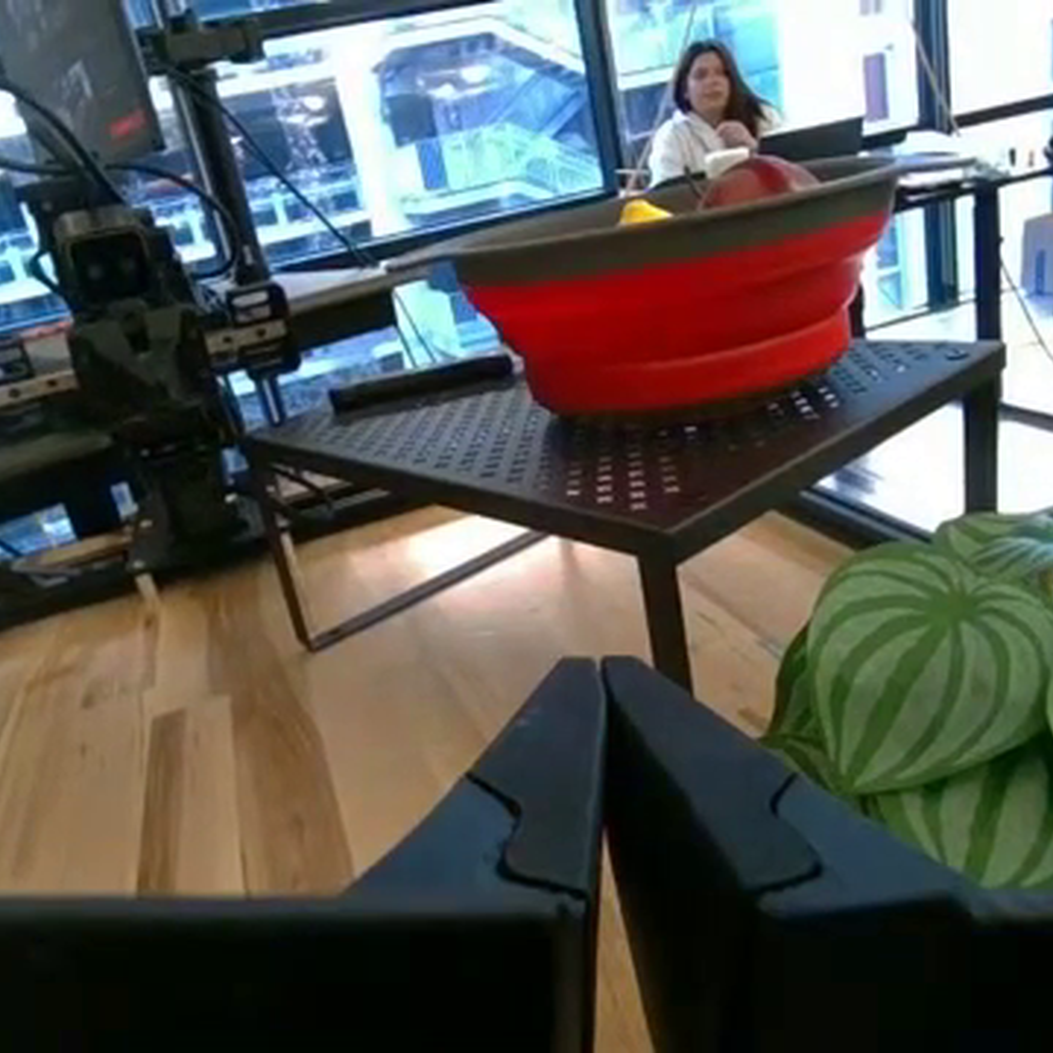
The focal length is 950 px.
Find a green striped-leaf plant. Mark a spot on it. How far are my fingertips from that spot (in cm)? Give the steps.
Where the fingertips would meet: pixel (615, 689), depth ≈ 10.9 cm
Green striped-leaf plant: pixel (943, 642), depth ≈ 21.0 cm
Forward = object depth - fingertip depth = 21.0 - 10.9 = 10.1 cm
Right of the fingertips ≈ 8.2 cm
Down from the fingertips ≈ 0.7 cm
Straight-line distance = √(forward² + right² + down²) = √(10.1² + 8.2² + 0.7²) = 13.0 cm
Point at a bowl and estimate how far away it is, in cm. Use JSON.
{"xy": [674, 311], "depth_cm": 34.1}
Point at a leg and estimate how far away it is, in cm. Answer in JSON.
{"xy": [656, 568], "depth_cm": 29.4}
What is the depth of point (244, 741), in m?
0.490
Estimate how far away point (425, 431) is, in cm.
45.4
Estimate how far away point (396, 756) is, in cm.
45.2
